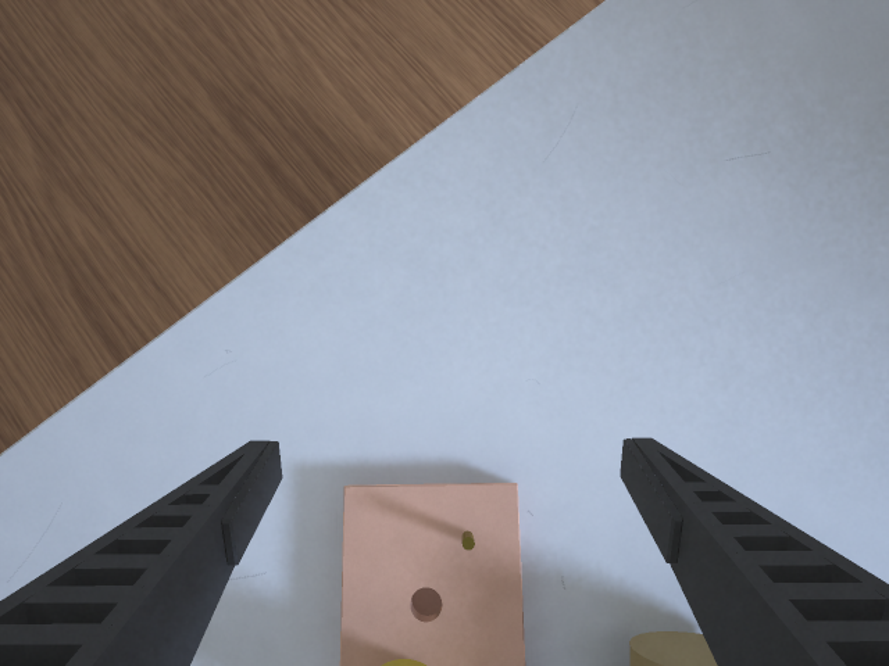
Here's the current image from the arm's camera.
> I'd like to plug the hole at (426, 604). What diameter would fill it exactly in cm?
1.2cm.
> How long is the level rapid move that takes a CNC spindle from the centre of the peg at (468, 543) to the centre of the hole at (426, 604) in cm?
2.9cm.
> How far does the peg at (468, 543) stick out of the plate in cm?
1.9cm.
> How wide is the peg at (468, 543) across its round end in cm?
0.4cm.
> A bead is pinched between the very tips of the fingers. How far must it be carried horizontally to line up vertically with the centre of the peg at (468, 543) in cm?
2.9cm.
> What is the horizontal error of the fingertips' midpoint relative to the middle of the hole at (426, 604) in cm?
5.4cm.
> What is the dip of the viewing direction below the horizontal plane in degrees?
77 degrees.
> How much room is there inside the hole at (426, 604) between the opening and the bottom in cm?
0.9cm.
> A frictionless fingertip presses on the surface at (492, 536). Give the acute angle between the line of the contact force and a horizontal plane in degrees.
90 degrees.
